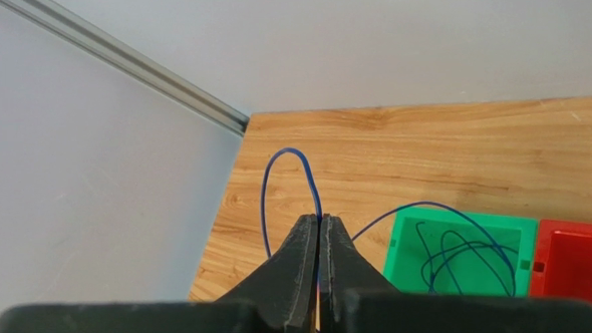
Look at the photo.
depth at point (x=498, y=27) (cm) = 33.7
depth at point (x=167, y=244) (cm) = 71.8
depth at point (x=158, y=83) (cm) = 68.5
depth at point (x=371, y=168) (cm) = 52.8
depth at point (x=152, y=45) (cm) = 60.9
depth at point (x=386, y=229) (cm) = 48.0
point (x=8, y=194) distance to camera (cm) = 57.6
point (x=158, y=83)–point (x=167, y=244) distance (cm) = 25.9
